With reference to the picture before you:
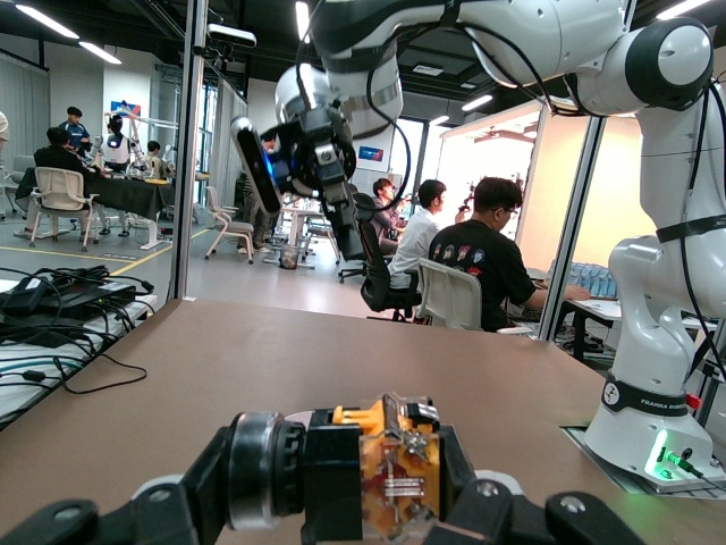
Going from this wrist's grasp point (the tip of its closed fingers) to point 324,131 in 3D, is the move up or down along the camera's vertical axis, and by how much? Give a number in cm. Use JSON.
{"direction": "up", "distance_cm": 21.7}

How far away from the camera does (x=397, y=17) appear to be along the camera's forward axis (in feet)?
1.514

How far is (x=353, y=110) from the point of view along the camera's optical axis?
528 mm

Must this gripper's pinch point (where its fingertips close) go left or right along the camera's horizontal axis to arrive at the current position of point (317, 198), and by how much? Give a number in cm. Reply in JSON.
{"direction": "left", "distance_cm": 4.7}

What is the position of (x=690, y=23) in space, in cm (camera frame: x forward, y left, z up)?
(52.9, -39.1, 30.7)

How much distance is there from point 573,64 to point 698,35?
14.0 cm

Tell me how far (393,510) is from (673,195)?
688mm

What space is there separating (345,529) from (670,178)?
0.698m

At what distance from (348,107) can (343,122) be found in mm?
52

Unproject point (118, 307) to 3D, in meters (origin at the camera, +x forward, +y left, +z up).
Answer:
(1.161, 0.659, -0.079)

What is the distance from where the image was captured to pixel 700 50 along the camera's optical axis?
53.0cm

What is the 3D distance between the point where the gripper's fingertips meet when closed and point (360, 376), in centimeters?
85.2

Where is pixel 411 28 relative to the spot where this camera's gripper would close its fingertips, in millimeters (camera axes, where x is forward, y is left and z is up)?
(325, -60, 340)

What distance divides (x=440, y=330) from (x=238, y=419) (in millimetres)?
1342

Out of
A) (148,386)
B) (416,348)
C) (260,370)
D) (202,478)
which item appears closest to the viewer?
(202,478)

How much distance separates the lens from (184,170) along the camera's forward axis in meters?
1.258

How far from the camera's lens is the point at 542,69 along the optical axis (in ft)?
1.790

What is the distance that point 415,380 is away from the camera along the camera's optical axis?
1.016 m

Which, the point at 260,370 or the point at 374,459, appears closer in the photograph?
the point at 374,459

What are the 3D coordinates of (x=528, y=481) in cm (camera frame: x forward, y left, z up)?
(68.6, -25.4, -32.1)

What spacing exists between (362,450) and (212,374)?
844 millimetres

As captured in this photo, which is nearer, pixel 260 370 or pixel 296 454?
pixel 296 454

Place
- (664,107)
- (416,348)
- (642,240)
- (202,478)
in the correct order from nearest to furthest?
(202,478), (664,107), (642,240), (416,348)

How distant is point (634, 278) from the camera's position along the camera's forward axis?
74.2 centimetres

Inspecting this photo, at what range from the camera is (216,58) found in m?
1.185

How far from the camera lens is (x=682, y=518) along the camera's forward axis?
65.4cm
